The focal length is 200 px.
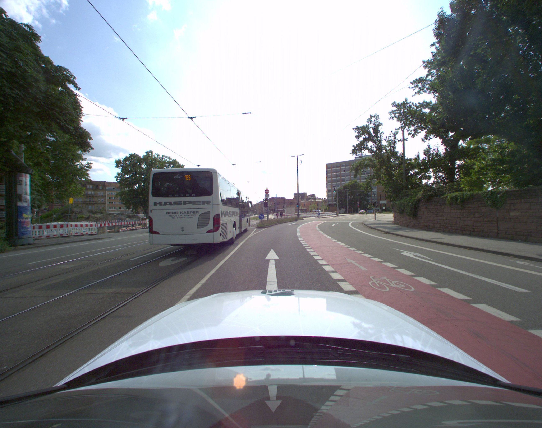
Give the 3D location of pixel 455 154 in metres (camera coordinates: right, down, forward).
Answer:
(20.82, -6.66, 23.42)

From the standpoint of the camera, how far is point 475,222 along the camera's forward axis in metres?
11.4

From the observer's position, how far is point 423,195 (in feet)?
50.4

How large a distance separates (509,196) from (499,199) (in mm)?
387

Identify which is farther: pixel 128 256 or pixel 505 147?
pixel 505 147

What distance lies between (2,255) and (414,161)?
3925 centimetres

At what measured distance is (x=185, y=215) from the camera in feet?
23.5

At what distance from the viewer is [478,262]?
6.19 meters

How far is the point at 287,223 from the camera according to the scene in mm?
27137

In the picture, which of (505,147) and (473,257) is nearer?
(473,257)

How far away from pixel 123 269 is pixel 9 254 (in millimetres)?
8037

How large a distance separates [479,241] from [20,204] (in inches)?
937

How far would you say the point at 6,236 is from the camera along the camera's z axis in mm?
10301

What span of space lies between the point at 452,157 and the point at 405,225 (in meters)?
13.0

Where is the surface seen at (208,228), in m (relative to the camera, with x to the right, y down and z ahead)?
(-2.36, 0.54, 7.18)

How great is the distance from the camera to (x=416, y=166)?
29.5 metres

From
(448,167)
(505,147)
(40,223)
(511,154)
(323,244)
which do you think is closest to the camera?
(323,244)

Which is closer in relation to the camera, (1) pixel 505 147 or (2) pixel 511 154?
(2) pixel 511 154

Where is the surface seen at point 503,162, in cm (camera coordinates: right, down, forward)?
(1268, -275, 1126)

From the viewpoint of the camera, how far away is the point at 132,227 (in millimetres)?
25934

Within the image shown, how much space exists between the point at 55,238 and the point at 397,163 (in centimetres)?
3957

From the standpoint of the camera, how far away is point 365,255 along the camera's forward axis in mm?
7198

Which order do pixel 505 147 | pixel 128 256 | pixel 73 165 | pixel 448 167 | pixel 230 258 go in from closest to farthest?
pixel 230 258 → pixel 128 256 → pixel 505 147 → pixel 448 167 → pixel 73 165
